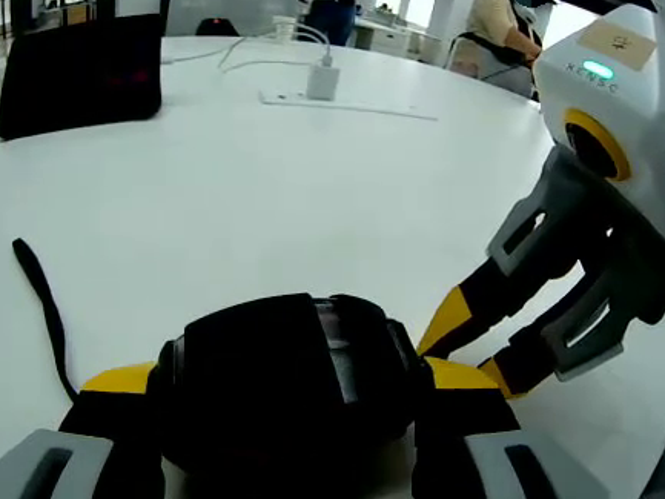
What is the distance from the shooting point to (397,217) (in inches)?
10.99

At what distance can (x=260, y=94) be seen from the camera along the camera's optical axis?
0.431 metres

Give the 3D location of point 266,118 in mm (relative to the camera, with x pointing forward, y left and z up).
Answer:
(371, 80, 160)

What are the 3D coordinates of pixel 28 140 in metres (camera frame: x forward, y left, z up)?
(0.236, 0.350, 0.117)

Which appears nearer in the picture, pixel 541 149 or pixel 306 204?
pixel 306 204

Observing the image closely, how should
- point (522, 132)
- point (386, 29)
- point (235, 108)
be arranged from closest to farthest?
point (235, 108) → point (522, 132) → point (386, 29)

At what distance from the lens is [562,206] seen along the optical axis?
0.119 m

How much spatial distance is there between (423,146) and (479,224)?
15.8 centimetres

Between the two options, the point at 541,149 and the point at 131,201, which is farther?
the point at 541,149

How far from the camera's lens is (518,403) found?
0.551 ft

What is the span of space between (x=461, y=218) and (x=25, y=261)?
1.210 feet

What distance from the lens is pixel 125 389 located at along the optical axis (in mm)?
74

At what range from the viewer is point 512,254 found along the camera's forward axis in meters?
0.139

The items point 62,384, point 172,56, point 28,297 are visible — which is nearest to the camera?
point 62,384

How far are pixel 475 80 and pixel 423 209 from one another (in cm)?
114.1

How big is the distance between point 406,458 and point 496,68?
1.612 meters

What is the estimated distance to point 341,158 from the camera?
33.5cm

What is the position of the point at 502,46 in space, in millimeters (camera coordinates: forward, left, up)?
(1117, -808, 881)

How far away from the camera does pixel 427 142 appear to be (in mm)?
427

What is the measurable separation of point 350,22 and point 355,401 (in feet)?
9.856

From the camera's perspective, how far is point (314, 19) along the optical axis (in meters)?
2.231

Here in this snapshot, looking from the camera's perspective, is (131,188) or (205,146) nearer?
(131,188)

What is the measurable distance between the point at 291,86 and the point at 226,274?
40.5 centimetres
